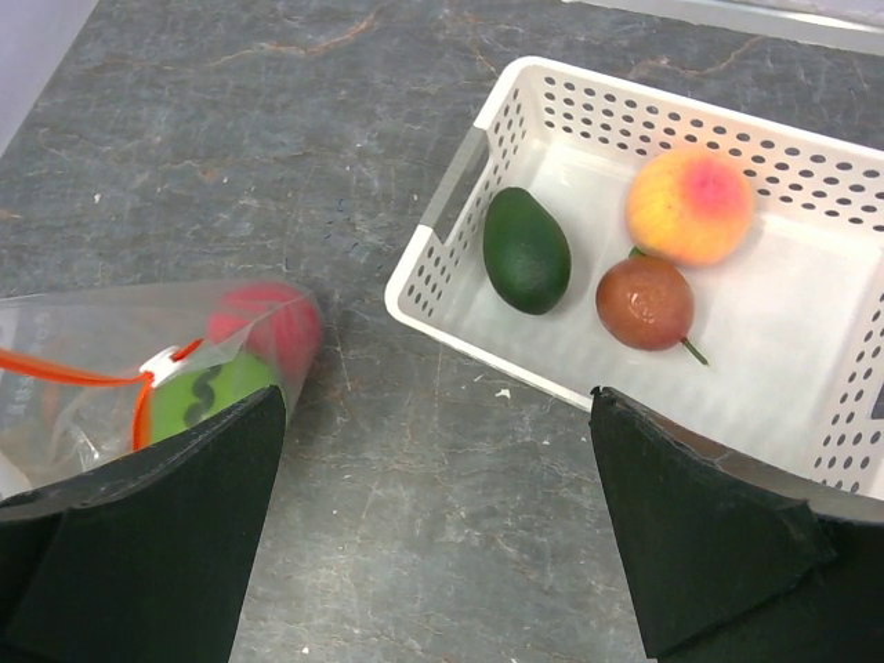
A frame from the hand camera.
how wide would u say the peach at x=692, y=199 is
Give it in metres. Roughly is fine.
0.08 metres.
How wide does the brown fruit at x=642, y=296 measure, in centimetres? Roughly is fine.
6 centimetres.
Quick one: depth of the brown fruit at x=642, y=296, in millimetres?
344 millimetres.
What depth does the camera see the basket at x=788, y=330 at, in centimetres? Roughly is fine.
37 centimetres.
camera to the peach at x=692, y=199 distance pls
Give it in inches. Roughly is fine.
13 inches.
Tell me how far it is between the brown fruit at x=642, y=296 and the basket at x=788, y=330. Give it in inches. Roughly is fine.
5 inches.
